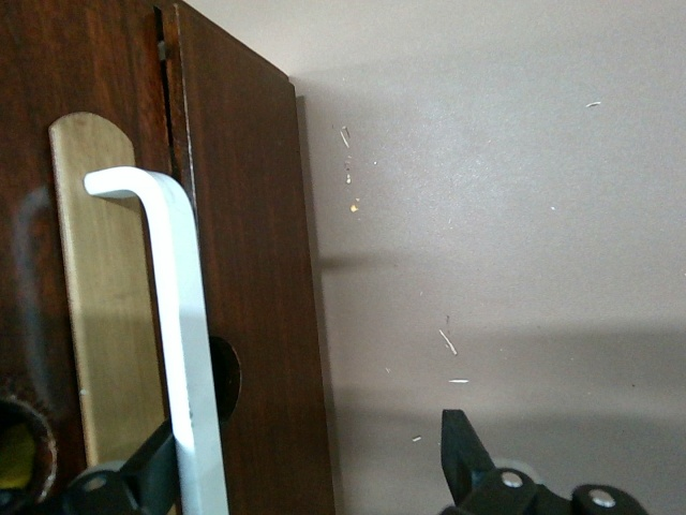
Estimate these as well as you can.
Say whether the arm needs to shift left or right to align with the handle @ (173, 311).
left
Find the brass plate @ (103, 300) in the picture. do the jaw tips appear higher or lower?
lower
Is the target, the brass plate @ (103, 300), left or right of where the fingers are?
left
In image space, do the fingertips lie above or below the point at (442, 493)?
above
